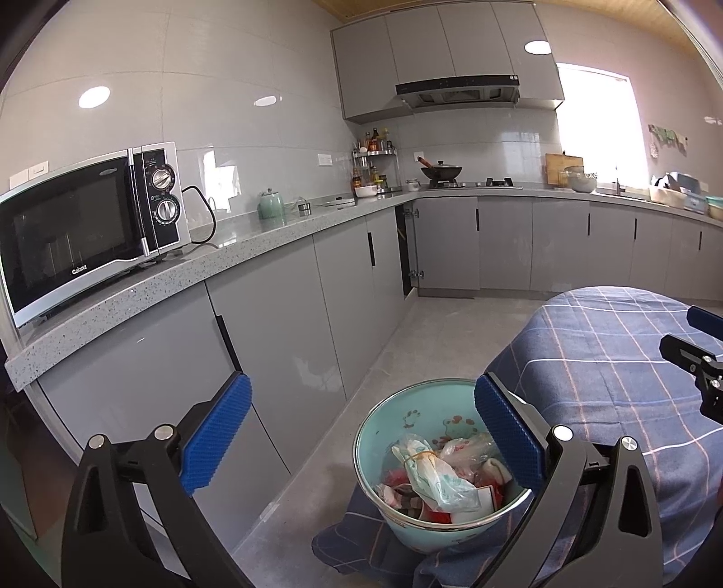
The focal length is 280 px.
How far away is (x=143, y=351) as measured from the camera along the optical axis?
36.4 cm

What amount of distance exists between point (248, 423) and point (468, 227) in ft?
5.665

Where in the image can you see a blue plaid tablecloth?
[610, 362]

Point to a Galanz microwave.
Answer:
[86,226]

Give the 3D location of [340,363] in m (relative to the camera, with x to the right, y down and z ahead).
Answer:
(-0.078, 0.247, 1.026)

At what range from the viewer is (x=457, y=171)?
1859mm

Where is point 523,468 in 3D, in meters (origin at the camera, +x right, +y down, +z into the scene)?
(0.049, 0.052, 0.063)

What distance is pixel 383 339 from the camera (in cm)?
143.3

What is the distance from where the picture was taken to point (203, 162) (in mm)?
989

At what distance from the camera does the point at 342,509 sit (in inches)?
26.34

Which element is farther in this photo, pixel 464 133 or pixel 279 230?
pixel 464 133

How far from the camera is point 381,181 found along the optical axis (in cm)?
227.8

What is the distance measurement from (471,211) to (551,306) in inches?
55.90

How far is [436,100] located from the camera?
1808mm

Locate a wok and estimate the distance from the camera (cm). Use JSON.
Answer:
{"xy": [442, 172], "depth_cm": 184.2}

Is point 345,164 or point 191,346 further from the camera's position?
point 345,164

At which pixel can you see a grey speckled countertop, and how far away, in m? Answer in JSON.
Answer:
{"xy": [253, 253], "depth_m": 0.580}

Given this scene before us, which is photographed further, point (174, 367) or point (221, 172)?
point (221, 172)

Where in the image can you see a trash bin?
(407, 452)

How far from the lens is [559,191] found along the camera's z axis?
1412mm

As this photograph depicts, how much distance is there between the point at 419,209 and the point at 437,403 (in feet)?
5.531

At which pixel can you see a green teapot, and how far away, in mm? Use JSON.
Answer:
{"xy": [270, 205], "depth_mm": 1274}

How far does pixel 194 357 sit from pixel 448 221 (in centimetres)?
174.0
